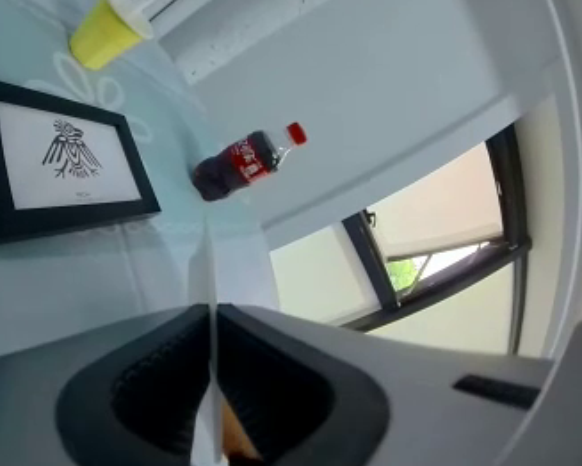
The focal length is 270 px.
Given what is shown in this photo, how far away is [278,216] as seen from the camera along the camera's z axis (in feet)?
3.15

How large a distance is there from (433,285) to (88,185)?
1815 millimetres

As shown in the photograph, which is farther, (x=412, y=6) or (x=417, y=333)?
(x=417, y=333)

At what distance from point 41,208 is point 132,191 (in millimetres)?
96

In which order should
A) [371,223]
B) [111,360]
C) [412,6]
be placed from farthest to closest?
[371,223]
[412,6]
[111,360]

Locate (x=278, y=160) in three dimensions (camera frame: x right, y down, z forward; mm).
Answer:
(-14, -92, 344)

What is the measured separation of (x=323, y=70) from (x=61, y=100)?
2.345 ft

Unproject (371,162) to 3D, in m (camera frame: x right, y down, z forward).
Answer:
(0.265, -0.218, 0.882)

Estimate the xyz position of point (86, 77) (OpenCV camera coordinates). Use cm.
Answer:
(-20.4, -15.9, 19.1)

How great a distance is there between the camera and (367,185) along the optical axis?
36.08 inches

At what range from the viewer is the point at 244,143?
0.32 meters

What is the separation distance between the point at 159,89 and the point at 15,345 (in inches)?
15.53

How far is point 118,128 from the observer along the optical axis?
0.682ft

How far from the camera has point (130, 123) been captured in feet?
0.81

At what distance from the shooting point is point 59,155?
0.14m

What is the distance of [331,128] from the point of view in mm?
800

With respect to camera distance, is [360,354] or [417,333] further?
[417,333]

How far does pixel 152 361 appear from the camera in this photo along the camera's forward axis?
0.223 ft

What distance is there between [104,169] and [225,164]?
171 millimetres

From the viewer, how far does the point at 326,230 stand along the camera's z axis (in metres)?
1.37

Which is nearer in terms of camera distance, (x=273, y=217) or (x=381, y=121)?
(x=381, y=121)

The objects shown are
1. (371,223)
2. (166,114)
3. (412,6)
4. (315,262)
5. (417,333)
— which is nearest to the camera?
(166,114)

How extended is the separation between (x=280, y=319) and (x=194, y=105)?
0.50 meters
